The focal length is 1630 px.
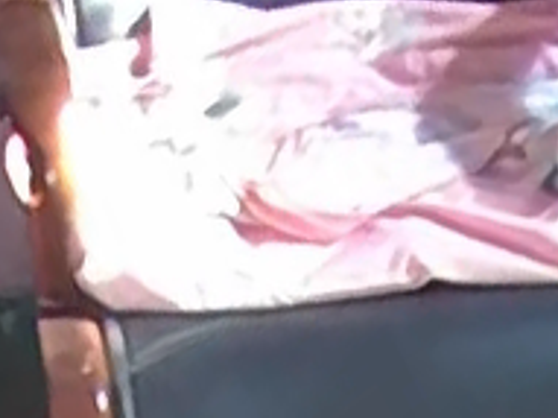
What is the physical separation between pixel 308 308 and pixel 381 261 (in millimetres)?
77

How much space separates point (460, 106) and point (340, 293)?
0.298 metres

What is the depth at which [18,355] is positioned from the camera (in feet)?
6.175

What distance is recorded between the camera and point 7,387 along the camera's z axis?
6.104 ft

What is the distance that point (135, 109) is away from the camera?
4.927 feet

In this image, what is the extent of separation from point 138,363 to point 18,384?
2.276ft

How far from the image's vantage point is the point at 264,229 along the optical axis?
1324 millimetres

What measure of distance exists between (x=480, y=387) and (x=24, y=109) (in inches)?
15.49

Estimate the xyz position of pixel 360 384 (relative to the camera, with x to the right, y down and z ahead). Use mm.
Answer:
(60, 129, 1208)

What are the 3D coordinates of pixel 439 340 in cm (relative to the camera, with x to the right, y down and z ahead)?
(11.9, 9.8, 122.6)

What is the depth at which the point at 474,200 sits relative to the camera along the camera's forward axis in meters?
1.352

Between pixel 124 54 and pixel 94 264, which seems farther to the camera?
pixel 124 54

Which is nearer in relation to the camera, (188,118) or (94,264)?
(94,264)

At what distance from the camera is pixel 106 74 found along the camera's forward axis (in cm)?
151.2

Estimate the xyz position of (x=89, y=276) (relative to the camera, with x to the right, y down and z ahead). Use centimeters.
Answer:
(-14.7, 5.2, 125.8)

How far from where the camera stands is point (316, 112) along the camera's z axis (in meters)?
1.494

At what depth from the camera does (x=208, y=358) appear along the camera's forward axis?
1.224m

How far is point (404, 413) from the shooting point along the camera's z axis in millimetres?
1205

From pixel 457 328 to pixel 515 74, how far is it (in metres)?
0.357

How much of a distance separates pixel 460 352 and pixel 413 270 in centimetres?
8.1
